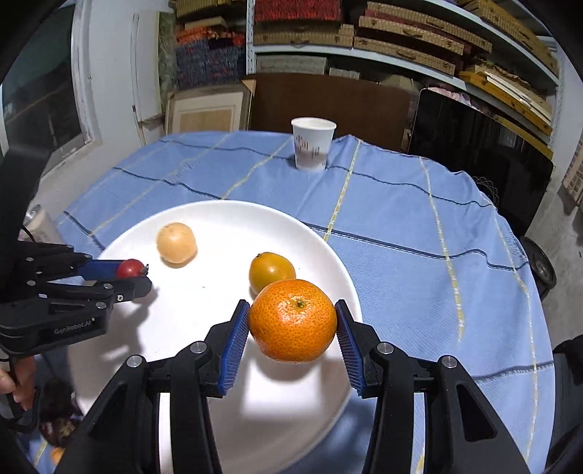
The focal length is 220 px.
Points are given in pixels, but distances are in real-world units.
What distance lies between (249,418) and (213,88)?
145.9 centimetres

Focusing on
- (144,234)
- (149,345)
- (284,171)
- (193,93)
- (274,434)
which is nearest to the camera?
(274,434)

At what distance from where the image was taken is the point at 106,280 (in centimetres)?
11.4

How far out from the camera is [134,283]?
0.449ft

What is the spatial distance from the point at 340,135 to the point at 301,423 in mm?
1203

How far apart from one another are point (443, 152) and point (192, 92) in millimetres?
1476

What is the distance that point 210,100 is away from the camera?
1043 millimetres

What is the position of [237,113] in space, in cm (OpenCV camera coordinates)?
(-31.3, -75.3, 106.0)

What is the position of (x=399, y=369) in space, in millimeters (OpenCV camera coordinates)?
(37, 42, 64)

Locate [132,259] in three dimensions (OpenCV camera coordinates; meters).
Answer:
(-0.132, 0.009, 0.150)

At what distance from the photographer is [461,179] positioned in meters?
0.395

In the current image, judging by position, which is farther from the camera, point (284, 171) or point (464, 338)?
point (284, 171)

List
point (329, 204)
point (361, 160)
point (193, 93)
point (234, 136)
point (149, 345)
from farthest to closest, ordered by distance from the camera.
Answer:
point (193, 93), point (234, 136), point (361, 160), point (329, 204), point (149, 345)

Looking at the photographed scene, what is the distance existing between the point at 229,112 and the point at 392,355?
4.402 ft

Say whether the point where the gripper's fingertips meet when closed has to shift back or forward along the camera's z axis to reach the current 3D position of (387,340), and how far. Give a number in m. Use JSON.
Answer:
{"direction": "forward", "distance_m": 0.039}

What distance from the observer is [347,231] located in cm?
26.5

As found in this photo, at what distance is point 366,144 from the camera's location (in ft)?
1.526

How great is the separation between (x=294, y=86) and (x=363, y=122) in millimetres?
411

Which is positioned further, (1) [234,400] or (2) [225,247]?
(2) [225,247]

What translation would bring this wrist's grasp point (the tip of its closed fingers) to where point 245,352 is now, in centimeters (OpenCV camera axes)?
(-3.7, 4.2, 2.4)

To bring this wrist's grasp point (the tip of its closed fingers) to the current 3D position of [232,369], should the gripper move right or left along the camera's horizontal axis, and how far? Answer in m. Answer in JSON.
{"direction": "left", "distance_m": 0.025}

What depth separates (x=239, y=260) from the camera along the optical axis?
214mm

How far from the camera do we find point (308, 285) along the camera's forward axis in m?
0.115

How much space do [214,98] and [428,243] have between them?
52.33 inches

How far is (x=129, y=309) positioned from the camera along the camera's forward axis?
166 millimetres

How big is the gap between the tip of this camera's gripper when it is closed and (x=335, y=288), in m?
0.054

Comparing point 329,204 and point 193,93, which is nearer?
point 329,204
